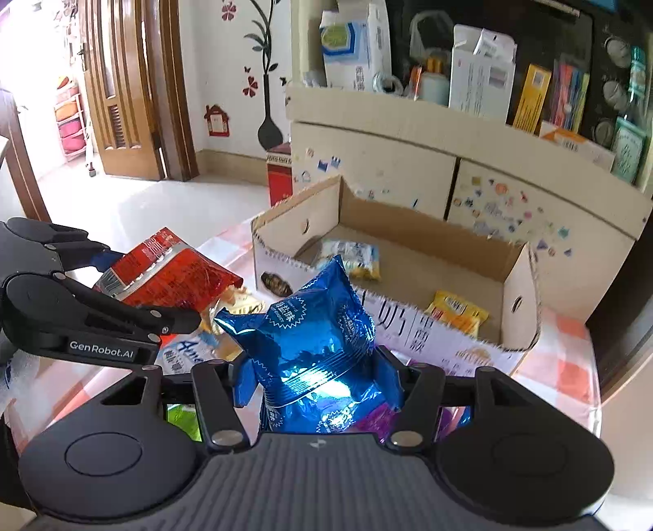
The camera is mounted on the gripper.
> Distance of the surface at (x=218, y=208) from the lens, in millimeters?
About 1091 mm.
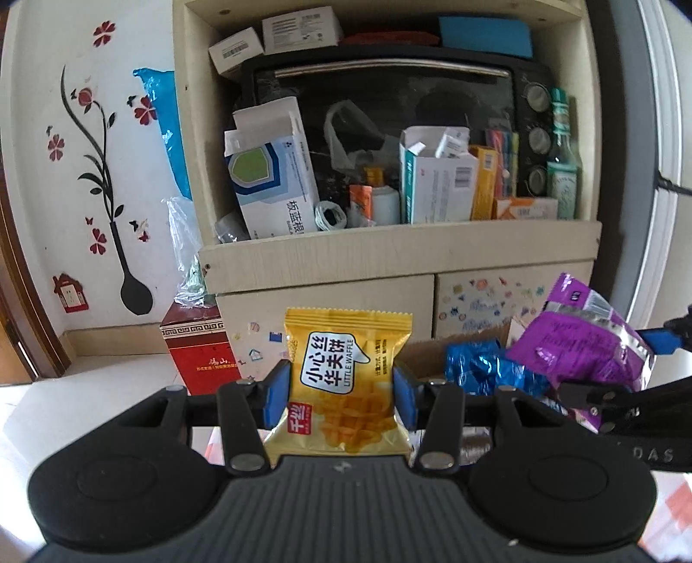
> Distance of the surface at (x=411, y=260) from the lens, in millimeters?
About 359 mm.
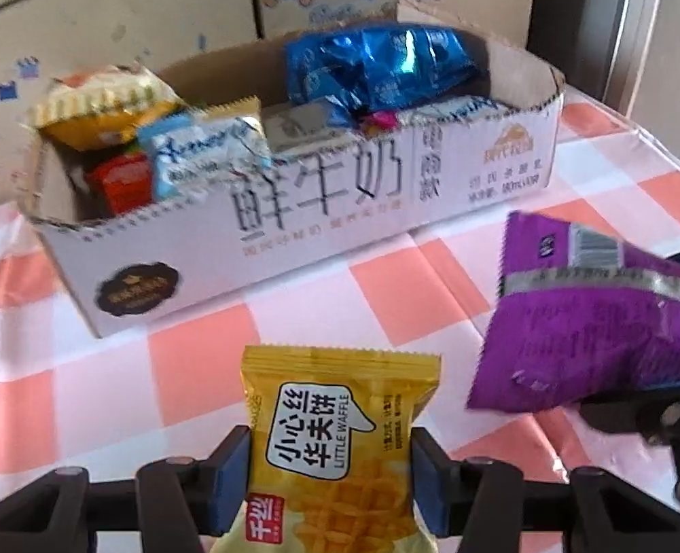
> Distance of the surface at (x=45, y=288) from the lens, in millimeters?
About 271 mm.
